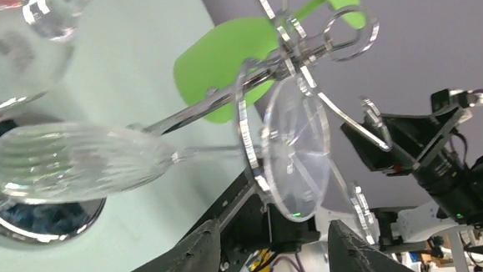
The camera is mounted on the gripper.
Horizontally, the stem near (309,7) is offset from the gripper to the right.
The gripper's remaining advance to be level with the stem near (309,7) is 8.5in.
